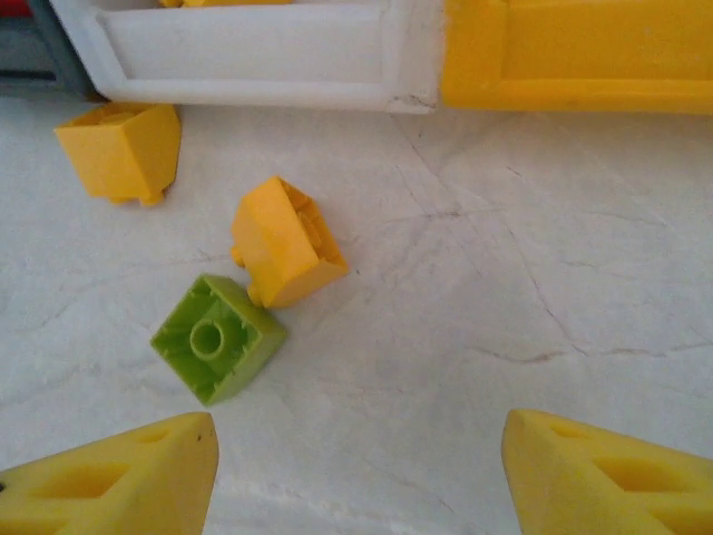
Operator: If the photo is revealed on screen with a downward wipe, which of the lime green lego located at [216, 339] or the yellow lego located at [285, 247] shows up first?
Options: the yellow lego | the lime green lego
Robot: the yellow lego
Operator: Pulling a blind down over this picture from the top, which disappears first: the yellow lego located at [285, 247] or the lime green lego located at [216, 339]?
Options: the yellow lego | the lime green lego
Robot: the yellow lego
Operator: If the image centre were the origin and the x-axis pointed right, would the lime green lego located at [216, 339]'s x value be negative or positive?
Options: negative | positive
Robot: negative
